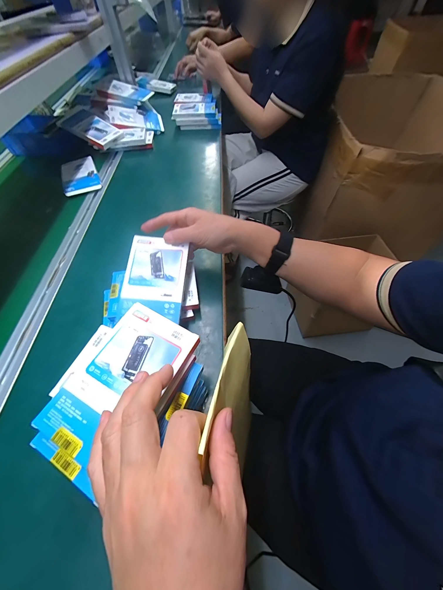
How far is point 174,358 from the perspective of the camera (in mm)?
223

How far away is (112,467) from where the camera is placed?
13.4cm

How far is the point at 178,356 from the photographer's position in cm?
22.4

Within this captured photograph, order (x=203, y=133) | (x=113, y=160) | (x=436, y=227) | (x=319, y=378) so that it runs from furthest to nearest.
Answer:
(x=436, y=227) → (x=203, y=133) → (x=113, y=160) → (x=319, y=378)

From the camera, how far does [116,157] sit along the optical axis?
2.128 ft

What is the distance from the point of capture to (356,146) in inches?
30.87

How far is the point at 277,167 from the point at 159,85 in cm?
55.9

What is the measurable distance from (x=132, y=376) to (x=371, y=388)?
256 millimetres

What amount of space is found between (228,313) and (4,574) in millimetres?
964

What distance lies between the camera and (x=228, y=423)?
16.3 centimetres

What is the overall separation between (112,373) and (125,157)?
670 mm

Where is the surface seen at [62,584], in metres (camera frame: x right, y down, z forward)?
(-0.160, 0.293, 0.226)

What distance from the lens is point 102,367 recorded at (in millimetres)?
220

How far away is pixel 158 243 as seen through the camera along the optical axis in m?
0.347

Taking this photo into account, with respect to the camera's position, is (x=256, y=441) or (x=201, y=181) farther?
(x=201, y=181)

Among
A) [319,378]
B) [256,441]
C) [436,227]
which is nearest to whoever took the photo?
[319,378]

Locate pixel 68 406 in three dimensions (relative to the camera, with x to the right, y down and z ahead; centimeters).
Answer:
(-13.8, 10.1, 20.2)

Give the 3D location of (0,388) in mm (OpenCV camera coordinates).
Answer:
(-318, 135, 321)

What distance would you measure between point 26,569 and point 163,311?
294mm

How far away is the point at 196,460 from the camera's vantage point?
0.430 feet

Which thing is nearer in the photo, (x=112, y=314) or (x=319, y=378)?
(x=112, y=314)

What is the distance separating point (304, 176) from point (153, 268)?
1194mm
